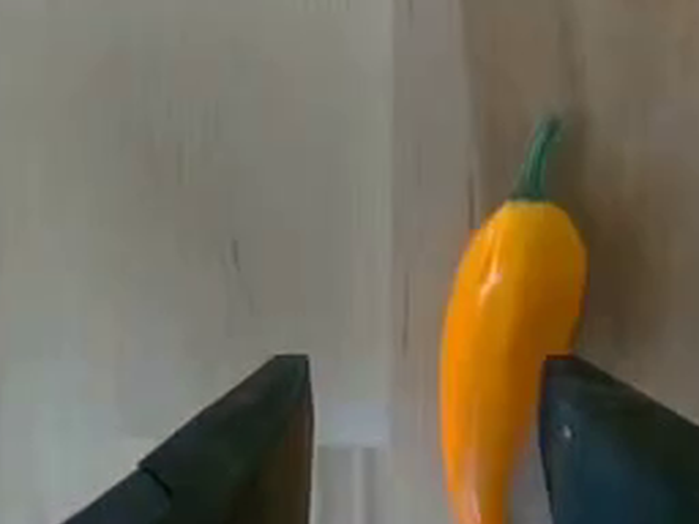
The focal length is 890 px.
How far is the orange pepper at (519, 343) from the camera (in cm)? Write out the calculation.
Physical size ≈ 1.7 cm
Opposite edges: (444, 324), (563, 354)
Size in pixels = √((563 − 444)² + (354 − 324)²) = 123 px
Depth = focal length × physical size / size in pixels = 890 × 1.7 / 123 = 12.3 cm
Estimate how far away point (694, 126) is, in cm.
12.3
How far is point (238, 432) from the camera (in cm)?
8.1
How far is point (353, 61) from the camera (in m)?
0.13
